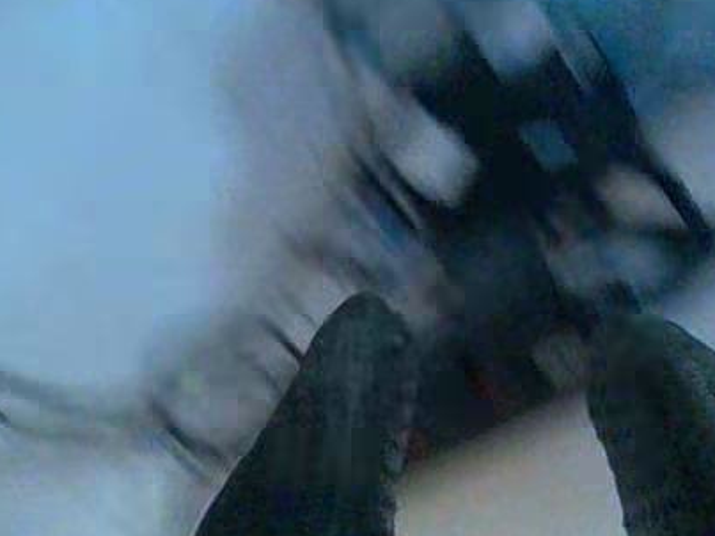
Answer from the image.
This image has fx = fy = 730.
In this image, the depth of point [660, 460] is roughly 0.073 metres.
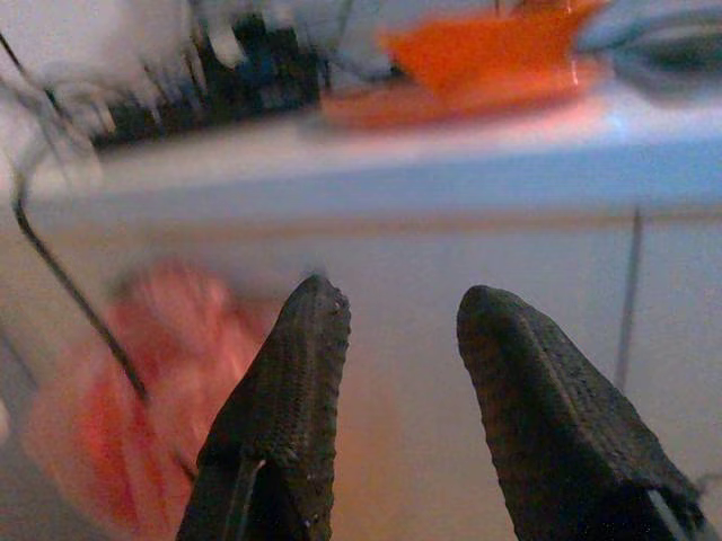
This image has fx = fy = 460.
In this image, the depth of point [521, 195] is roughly 0.249 metres.
